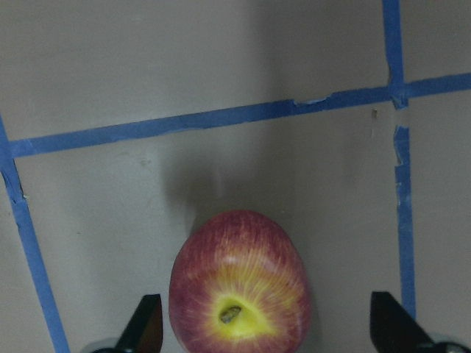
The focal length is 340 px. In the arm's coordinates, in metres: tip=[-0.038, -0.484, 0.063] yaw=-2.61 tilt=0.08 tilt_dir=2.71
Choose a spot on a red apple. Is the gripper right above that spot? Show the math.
Red apple: at (239, 293)
Spot straight below the gripper: (263, 300)
Offset right in the image ≈ -0.012 m
Offset up in the image ≈ 0.003 m
Image right, in the arm's axes = (cos(yaw), sin(yaw)) = (cos(-2.61), sin(-2.61)) = (-0.862, -0.507)
Image up, in the arm's axes = (-sin(yaw), cos(yaw)) = (0.507, -0.862)
Move = offset right × image right + offset up × image up = -0.012 × (-0.862, -0.507) + 0.003 × (0.507, -0.862) = (0.012, 0.003) m
New position = tip + move = (-0.038, -0.484) + (0.012, 0.003) = (-0.026, -0.481) m
Length of the move = √(0.012² + 0.003²) = 0.012 m
Lined up (within 0.02 m)? 0.012 < 0.02, so yes
